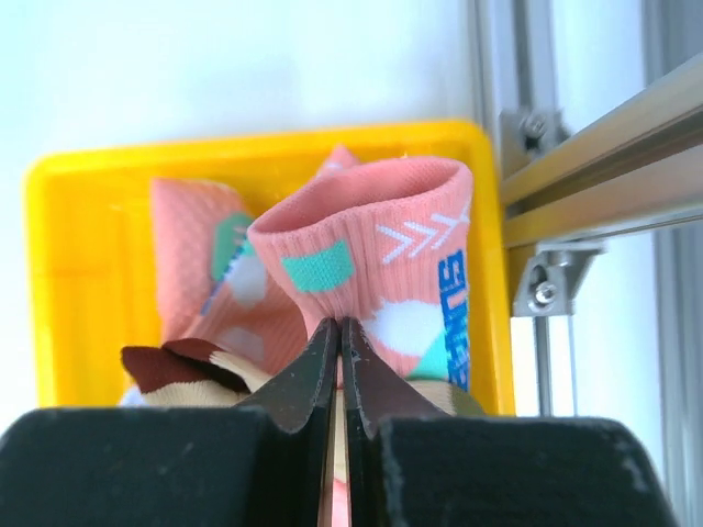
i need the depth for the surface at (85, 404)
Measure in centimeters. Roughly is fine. 24 cm
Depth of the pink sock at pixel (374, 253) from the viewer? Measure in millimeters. 137 mm
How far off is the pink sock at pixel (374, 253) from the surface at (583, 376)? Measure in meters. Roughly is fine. 0.22 m
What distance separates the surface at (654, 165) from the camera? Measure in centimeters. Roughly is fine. 13 cm
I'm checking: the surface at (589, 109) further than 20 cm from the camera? yes
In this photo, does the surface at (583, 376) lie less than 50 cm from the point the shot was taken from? yes
